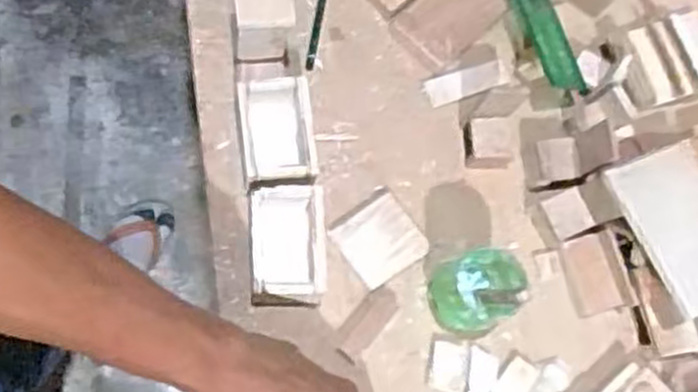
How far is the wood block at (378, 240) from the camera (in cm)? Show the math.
Edges: (356, 209), (403, 272)
Real span ~ 6.7 cm
Span in the image = sqrt((403 - 356)**2 + (272 - 209)**2) = 79 px
Focal length ~ 770 px
Distance from the camera = focal length * real span / span in the image = 770 * 6.7 / 79 = 65.3 cm
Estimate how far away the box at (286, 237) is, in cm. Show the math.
Edges: (285, 184), (290, 304)
Real span ~ 9.8 cm
Span in the image = sqrt((290 - 285)**2 + (304 - 184)**2) = 120 px
Distance from the camera = focal length * real span / span in the image = 770 * 9.8 / 120 = 62.9 cm
